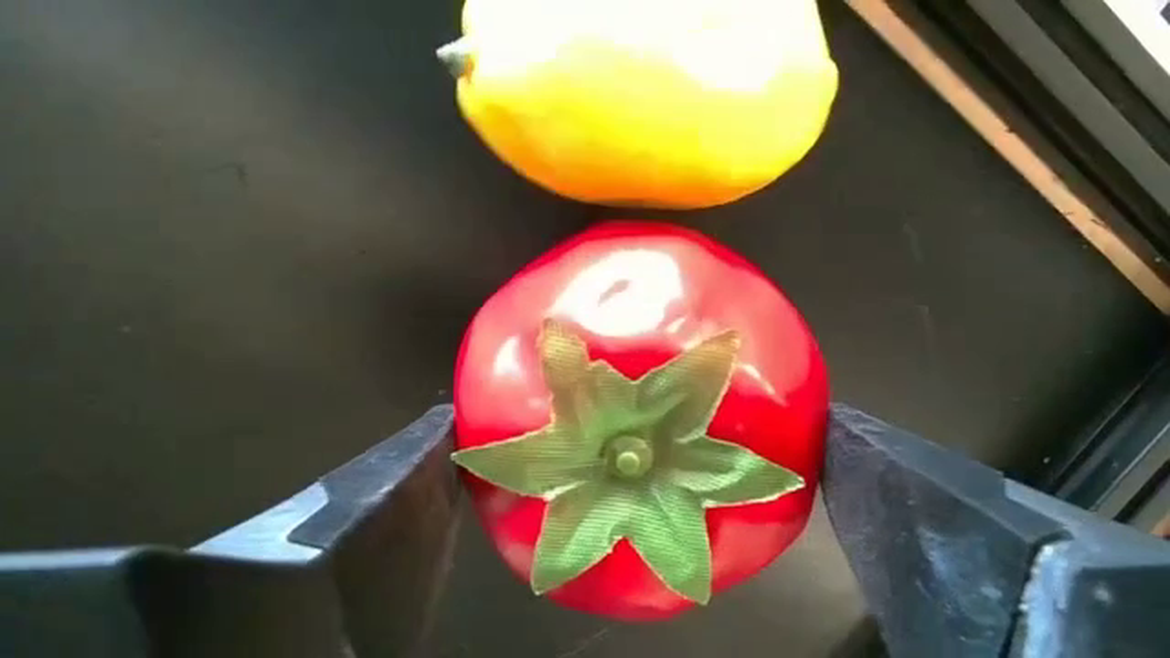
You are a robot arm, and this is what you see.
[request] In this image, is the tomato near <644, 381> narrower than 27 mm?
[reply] No.
